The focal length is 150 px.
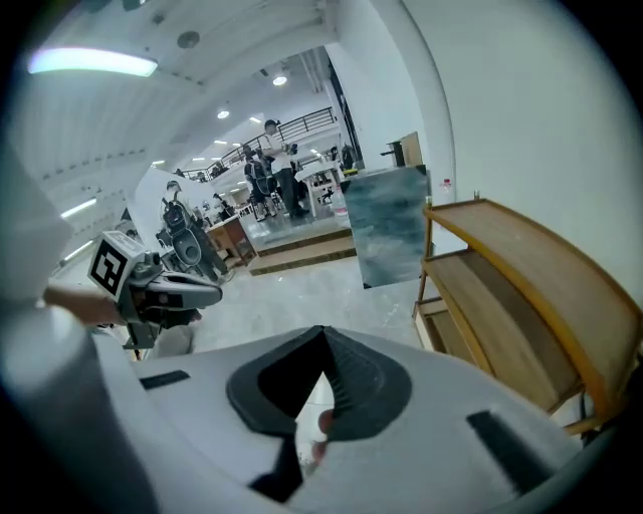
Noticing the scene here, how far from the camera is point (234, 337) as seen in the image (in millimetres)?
1049

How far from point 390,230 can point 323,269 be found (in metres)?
0.881

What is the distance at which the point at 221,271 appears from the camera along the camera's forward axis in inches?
78.10

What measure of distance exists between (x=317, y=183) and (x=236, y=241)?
5.277ft

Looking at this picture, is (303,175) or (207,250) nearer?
(207,250)

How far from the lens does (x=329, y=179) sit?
7.605ft

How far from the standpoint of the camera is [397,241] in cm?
93.9

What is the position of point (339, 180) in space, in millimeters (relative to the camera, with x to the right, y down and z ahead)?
(220, -1045, 2106)

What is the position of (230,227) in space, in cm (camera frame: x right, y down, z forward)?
(-143.2, -35.5, 207.4)

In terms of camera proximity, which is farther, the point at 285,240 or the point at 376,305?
the point at 285,240

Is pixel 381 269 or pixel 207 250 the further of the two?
pixel 207 250

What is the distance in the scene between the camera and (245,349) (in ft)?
0.203

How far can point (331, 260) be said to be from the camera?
1.693 m

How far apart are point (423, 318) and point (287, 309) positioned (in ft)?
3.298

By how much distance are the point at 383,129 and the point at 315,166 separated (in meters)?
1.097

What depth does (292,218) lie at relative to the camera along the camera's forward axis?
2.927 meters

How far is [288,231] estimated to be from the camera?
2320 mm

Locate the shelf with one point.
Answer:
(512, 300)
